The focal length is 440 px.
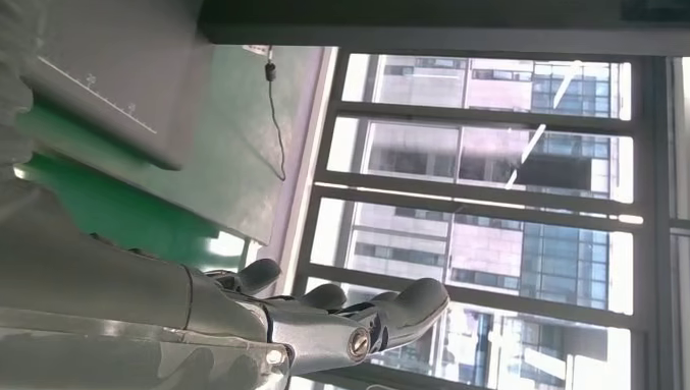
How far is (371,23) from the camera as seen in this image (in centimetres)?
39.7

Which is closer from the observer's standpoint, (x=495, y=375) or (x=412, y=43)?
(x=412, y=43)

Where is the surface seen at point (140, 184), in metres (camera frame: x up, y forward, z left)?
(0.010, 0.432, 0.205)

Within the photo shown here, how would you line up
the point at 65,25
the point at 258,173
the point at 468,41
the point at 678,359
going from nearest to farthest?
the point at 65,25
the point at 468,41
the point at 258,173
the point at 678,359

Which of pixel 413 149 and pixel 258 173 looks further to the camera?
pixel 413 149

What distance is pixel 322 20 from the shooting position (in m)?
0.407

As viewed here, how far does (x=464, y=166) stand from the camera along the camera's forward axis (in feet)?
9.196

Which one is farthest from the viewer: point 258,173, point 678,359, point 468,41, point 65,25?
point 678,359

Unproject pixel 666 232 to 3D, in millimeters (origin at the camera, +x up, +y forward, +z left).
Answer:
(-200, 2376, -1709)

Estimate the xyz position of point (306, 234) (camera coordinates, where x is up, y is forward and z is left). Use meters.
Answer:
(-0.265, 2.939, 0.260)

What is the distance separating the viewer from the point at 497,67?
116.02 inches

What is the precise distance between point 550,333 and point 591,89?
4.894ft

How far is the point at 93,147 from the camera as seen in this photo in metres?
0.367

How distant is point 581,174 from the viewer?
2.590m

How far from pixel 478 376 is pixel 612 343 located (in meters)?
0.693

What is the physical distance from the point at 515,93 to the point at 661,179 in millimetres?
955

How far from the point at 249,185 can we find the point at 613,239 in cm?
241.8

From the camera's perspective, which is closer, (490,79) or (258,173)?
(258,173)

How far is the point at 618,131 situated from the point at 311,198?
1916 millimetres

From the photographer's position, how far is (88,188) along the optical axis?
0.398 metres

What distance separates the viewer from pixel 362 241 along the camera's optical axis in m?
2.843

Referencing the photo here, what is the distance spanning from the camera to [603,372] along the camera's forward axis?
7.430 ft

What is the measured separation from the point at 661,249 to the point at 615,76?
1.073m
